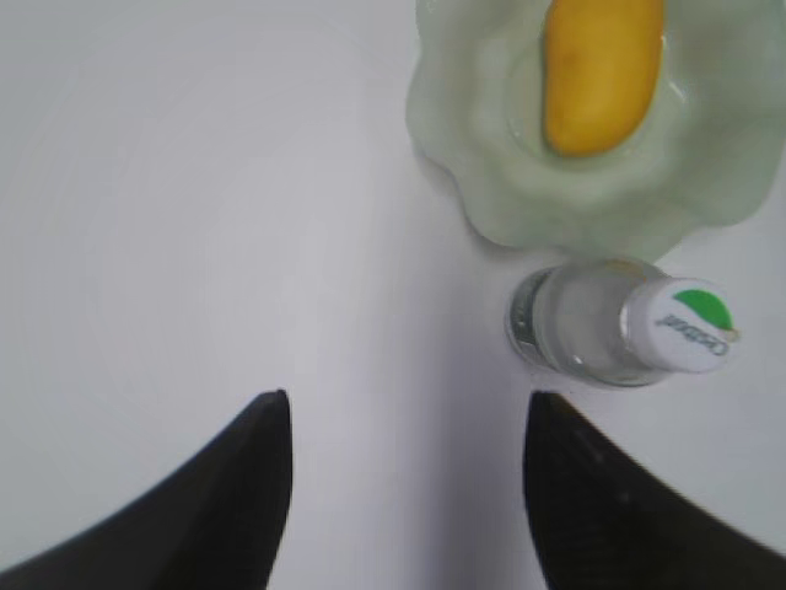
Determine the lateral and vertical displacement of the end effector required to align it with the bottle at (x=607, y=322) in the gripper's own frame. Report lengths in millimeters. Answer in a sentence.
In the tool frame, pointing the fingers straight at the bottle at (x=607, y=322) calls for a shift of 79 mm right and 25 mm down.
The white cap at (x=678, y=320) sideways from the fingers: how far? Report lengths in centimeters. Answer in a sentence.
Relative to the jaws, the side-to-side position of the white cap at (x=678, y=320) is 8.8 cm right.
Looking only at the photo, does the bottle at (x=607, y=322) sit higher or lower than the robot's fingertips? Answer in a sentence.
In the photo, the bottle at (x=607, y=322) appears higher than the robot's fingertips.
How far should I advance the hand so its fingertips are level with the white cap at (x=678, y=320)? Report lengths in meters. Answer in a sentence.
The approach-axis offset between the TCP and the white cap at (x=678, y=320) is 0.077 m.
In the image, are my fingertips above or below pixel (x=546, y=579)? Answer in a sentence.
The fingertips appear above pixel (x=546, y=579) in the image.
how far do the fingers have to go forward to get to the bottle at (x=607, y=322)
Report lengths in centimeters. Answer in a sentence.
Ignoring sideways offset, the bottle at (x=607, y=322) is ahead of the fingertips along the tool axis by 11.2 cm.
